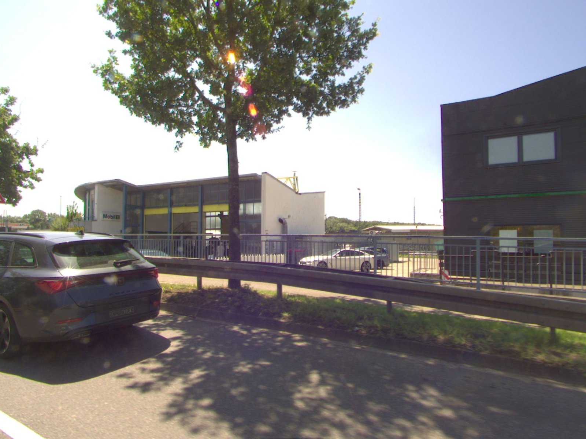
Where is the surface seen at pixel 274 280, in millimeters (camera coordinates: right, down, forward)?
(-322, 1002, 6086)

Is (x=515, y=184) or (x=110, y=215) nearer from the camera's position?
(x=515, y=184)

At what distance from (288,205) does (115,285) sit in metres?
23.1

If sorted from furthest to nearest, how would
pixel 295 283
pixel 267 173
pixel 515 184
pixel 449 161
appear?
pixel 267 173, pixel 449 161, pixel 515 184, pixel 295 283

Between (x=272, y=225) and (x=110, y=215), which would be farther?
(x=110, y=215)

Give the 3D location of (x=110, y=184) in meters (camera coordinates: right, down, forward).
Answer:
(-14.84, -2.69, 29.16)

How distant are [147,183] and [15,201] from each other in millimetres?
14263

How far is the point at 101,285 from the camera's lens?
4.19 m

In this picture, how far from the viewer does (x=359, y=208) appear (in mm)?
56527

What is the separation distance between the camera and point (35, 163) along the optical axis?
14.8m

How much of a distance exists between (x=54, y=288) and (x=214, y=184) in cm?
2312

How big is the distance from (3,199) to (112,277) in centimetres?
1110

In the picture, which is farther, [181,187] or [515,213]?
[181,187]

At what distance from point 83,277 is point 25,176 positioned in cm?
1417

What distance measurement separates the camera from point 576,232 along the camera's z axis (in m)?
13.1

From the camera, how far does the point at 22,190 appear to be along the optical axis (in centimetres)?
1520

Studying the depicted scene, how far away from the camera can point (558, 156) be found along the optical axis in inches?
531

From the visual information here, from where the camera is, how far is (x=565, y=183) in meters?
13.3

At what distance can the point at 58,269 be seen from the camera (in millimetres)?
4023

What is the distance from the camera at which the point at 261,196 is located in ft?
79.9

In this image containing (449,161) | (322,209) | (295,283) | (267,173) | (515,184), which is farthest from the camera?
(322,209)

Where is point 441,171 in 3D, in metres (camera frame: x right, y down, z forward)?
(6.18, -1.90, 15.00)

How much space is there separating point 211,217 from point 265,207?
1708 centimetres
